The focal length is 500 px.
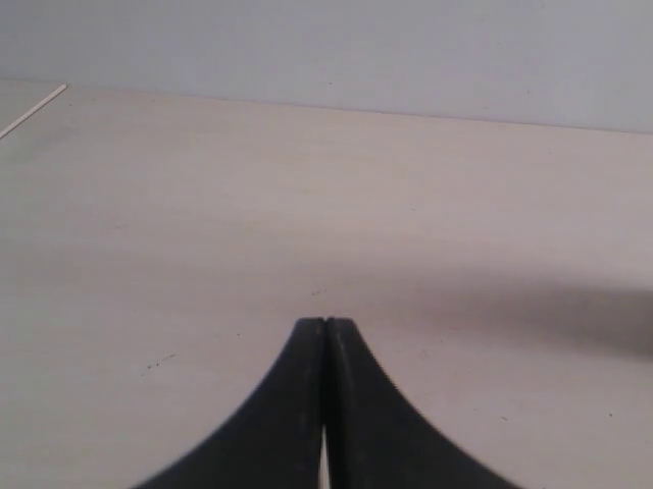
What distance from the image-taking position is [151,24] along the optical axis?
617 millimetres

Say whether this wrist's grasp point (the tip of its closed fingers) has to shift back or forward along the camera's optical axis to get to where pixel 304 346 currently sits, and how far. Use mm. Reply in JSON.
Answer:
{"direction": "back", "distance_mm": 21}

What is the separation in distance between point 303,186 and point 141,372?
9.74 inches

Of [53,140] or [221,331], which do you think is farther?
[53,140]

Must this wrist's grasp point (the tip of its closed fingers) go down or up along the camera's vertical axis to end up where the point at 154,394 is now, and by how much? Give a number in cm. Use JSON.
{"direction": "down", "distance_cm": 7.3}

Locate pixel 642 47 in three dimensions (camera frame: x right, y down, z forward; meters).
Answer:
(0.365, -0.200, 0.582)

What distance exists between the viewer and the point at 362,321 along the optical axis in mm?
363

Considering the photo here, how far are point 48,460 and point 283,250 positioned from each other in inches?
8.52

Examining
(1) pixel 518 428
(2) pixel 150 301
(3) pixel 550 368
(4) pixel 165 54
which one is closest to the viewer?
(1) pixel 518 428

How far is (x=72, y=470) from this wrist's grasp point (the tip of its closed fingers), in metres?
0.22

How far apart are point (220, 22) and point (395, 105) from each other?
23.8 cm

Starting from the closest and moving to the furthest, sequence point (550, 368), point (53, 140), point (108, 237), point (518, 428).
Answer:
point (518, 428) → point (550, 368) → point (108, 237) → point (53, 140)

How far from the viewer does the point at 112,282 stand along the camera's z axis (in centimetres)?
38.1

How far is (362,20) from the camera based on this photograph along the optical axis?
0.59 metres

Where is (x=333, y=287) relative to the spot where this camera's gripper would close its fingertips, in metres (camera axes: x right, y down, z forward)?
(0.005, 0.020, 0.270)

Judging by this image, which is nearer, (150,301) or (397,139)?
(150,301)

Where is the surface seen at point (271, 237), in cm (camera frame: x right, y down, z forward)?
(-4.6, 1.4, 43.5)

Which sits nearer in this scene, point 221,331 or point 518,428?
point 518,428

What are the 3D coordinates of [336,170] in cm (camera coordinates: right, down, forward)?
(1.3, -5.5, 53.7)

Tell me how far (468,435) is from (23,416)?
25.7 centimetres

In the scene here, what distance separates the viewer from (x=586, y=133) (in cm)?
64.3

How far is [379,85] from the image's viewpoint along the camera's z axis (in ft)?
2.10

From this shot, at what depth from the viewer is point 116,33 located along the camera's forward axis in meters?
0.63

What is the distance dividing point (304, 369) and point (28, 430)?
0.27m

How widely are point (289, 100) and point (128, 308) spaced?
387 mm

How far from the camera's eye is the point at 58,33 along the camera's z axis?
63.5cm

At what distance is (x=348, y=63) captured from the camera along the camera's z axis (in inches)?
24.59
